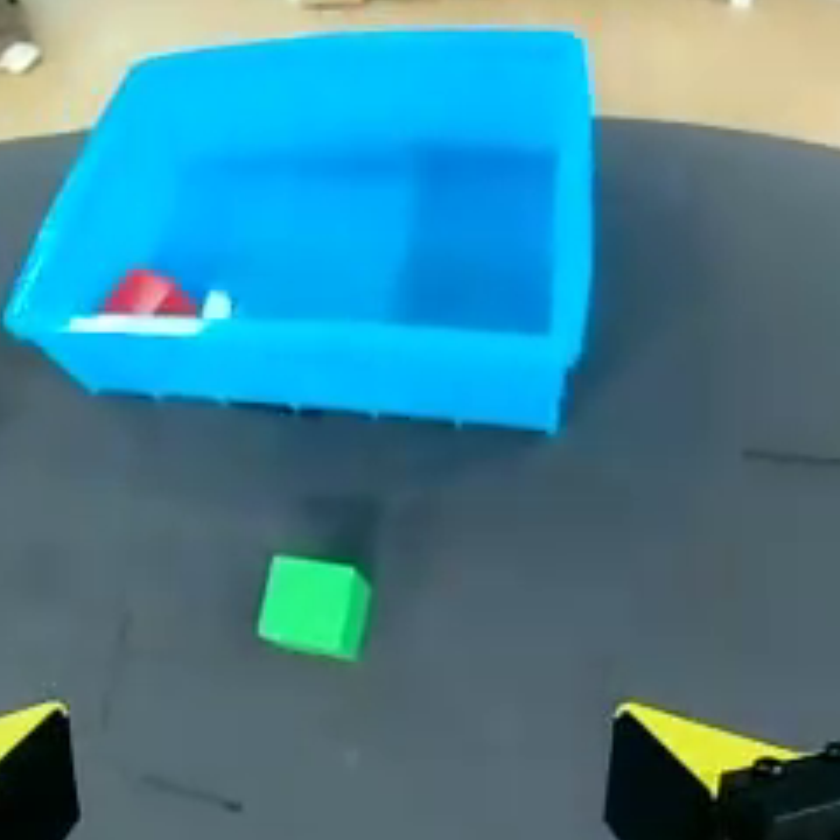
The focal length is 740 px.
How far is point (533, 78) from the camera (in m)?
0.295
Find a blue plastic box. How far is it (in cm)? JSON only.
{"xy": [379, 190], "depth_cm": 35.0}
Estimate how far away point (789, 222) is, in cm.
29.9
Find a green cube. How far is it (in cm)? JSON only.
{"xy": [316, 600], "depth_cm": 25.2}
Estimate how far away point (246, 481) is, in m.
0.309
